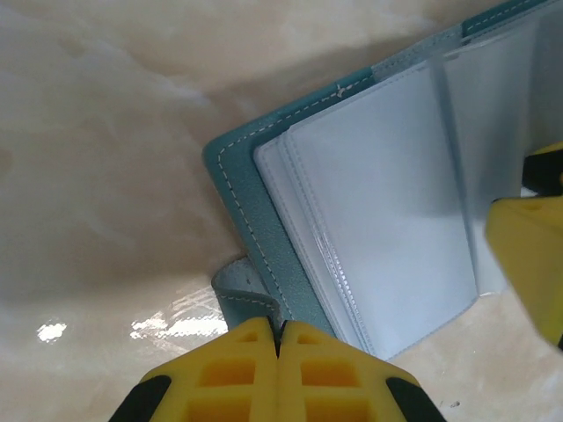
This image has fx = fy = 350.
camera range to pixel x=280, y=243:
117mm
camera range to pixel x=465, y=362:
167mm
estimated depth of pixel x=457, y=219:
138mm
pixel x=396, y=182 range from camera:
124mm
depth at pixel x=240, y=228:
112mm
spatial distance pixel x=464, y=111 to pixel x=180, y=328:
127mm
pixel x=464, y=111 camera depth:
126mm
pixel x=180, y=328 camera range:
116mm
